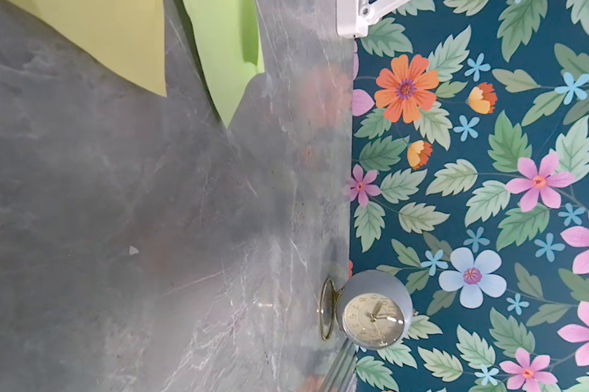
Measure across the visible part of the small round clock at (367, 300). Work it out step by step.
Physical span ≈ 8.9 cm
Edge pixels: (360, 345), (373, 269)
Span in the image = sqrt((373 - 360)^2 + (345 - 269)^2) = 77 px
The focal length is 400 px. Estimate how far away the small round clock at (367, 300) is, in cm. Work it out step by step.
Depth = focal length * physical span / span in the image = 400 * 8.9 / 77 = 46.2 cm
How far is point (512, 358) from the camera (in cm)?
59.6
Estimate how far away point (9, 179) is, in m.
0.121
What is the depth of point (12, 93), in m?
0.119
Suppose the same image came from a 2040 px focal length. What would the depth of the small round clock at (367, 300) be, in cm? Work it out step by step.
Depth = focal length * physical span / span in the image = 2040 * 8.9 / 77 = 235.8 cm
